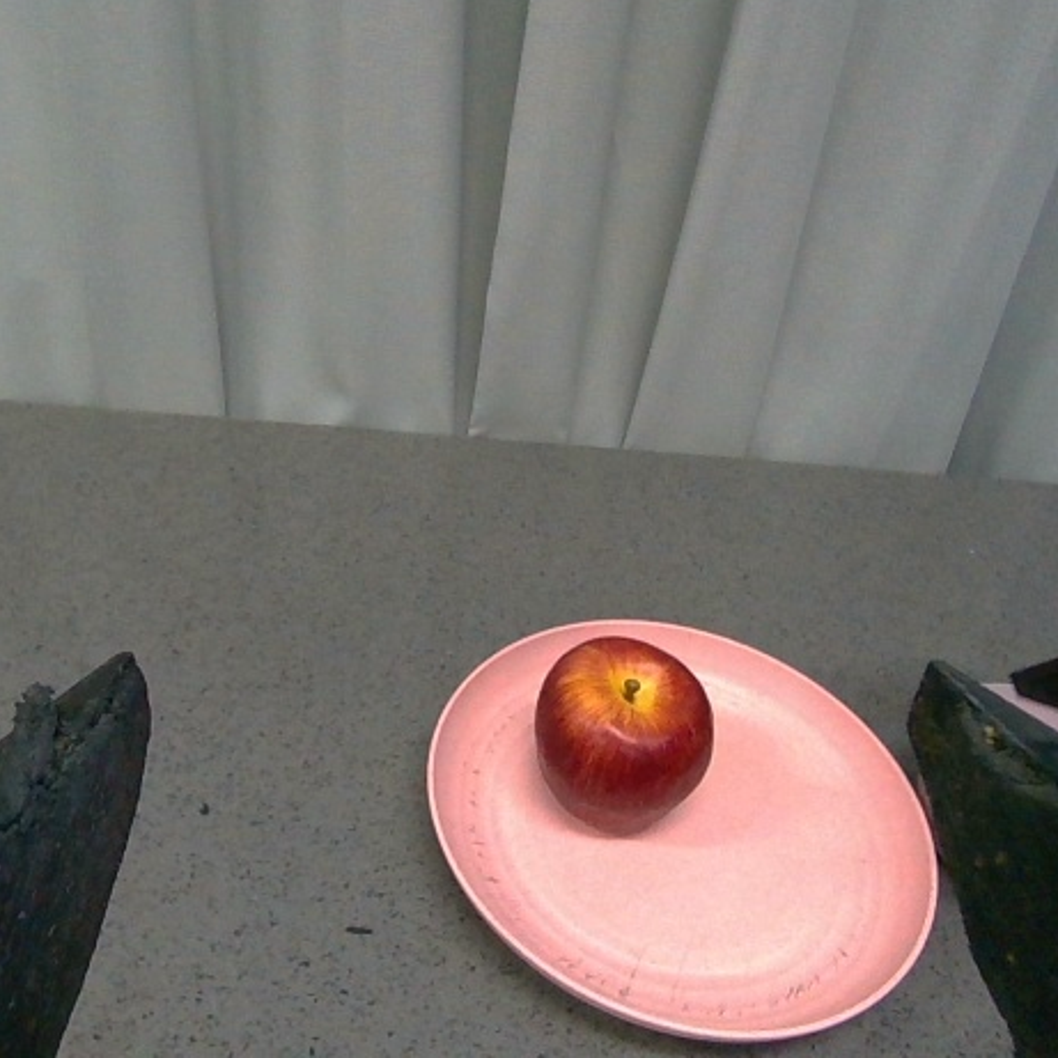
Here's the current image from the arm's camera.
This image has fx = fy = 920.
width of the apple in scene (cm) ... 8.0
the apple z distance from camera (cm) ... 38.5
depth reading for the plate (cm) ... 40.6
